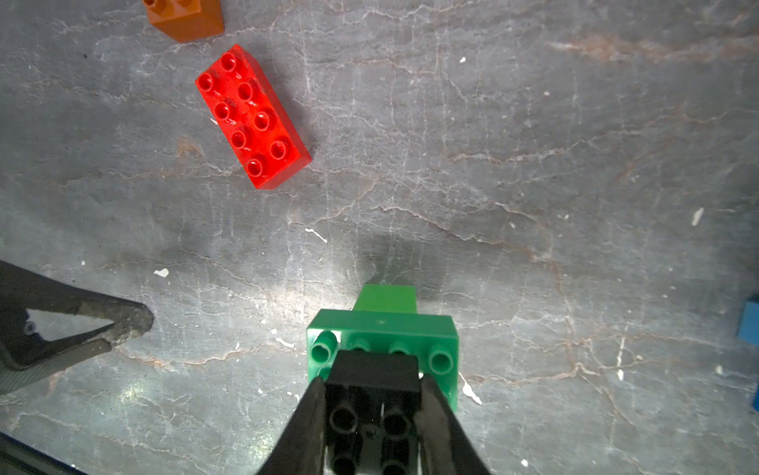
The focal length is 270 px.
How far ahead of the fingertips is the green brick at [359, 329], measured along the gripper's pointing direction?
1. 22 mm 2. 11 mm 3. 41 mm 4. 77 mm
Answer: 1. 22 mm
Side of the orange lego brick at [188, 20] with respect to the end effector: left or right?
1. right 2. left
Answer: 2. left
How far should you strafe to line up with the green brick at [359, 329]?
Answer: 6 mm left
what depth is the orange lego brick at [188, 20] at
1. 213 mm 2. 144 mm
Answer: 2. 144 mm
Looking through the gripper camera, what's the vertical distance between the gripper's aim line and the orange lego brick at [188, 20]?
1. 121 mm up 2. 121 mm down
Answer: 1. 121 mm up
